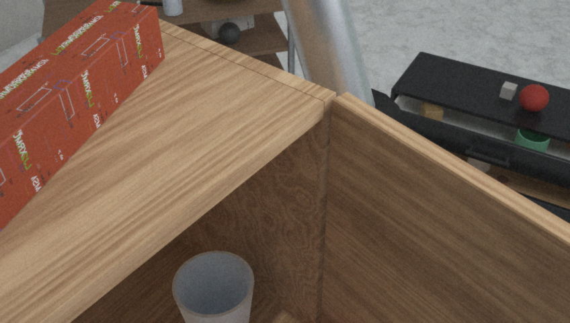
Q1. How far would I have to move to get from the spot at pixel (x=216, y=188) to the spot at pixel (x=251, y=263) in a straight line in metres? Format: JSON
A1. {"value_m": 0.259}

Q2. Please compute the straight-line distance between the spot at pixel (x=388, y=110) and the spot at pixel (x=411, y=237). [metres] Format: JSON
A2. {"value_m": 0.157}

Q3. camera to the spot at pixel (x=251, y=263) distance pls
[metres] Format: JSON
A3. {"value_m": 0.559}

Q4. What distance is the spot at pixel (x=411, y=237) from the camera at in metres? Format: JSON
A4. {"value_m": 0.377}

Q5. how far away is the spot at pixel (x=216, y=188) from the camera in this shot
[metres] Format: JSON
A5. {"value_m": 0.315}

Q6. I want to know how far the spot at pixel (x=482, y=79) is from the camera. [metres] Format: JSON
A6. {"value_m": 1.694}

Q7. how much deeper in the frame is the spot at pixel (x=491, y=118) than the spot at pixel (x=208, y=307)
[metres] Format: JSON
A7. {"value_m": 1.004}

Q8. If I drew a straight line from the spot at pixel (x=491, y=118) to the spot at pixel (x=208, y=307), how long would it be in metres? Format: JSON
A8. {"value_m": 1.217}

